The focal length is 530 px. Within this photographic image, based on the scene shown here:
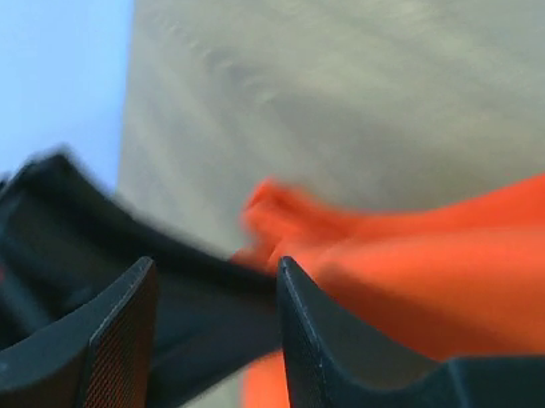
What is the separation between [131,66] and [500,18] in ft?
1.373

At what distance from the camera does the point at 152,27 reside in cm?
42.8

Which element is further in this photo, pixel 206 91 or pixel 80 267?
pixel 206 91

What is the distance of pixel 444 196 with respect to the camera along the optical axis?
16.0 cm

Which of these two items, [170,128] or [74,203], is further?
[170,128]

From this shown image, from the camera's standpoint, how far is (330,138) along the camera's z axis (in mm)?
210

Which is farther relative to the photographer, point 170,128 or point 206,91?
point 170,128

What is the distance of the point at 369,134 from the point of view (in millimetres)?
189

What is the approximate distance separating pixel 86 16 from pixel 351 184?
45.9 centimetres

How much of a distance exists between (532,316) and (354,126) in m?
0.091

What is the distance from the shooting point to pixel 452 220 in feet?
0.516

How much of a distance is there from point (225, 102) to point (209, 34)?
5.1 centimetres

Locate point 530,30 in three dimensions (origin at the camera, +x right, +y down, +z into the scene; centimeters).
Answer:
(6.4, -4.3, 13.3)

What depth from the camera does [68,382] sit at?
71 mm

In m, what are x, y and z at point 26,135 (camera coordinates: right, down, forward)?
(-0.282, -0.079, 0.579)

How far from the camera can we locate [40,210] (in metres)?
0.185

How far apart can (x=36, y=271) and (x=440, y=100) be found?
13.9 centimetres

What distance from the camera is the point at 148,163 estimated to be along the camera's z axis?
0.450m

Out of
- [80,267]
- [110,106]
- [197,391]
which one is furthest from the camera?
[110,106]

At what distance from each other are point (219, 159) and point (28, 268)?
0.159 m

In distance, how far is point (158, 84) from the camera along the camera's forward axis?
41.9cm

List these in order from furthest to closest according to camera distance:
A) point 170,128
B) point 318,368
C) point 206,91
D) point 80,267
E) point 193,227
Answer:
point 170,128 → point 193,227 → point 206,91 → point 80,267 → point 318,368

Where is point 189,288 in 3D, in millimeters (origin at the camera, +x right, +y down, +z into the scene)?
(-32, 32, 198)
